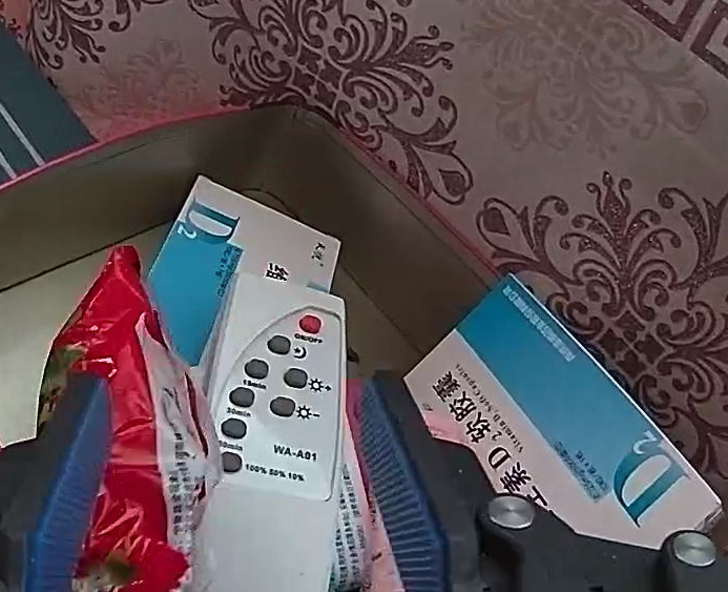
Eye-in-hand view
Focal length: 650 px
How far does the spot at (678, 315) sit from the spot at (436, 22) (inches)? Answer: 5.0
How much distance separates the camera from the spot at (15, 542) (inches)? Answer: 2.7
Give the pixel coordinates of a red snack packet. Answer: (137, 447)
